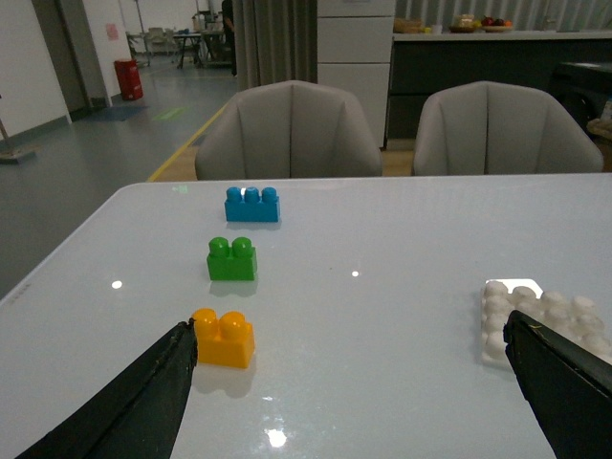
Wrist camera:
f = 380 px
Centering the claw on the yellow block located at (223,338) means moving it 9.4 cm to the left and 22.0 cm down.
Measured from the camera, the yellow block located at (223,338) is 39.4 cm away.
